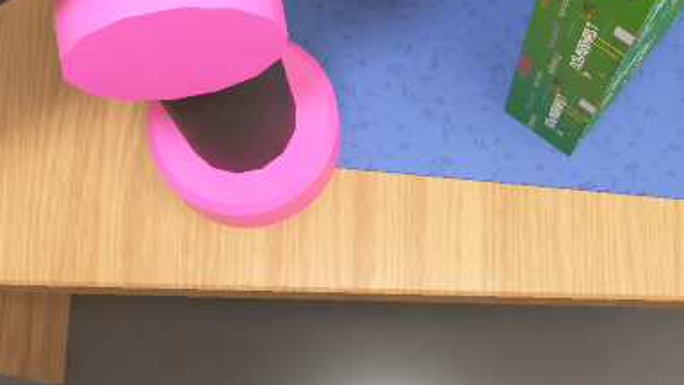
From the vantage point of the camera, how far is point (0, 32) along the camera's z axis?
21.17 inches

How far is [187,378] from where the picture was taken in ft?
3.652

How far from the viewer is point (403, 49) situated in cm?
52.2

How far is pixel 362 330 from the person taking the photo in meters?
1.116

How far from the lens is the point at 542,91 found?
458 mm
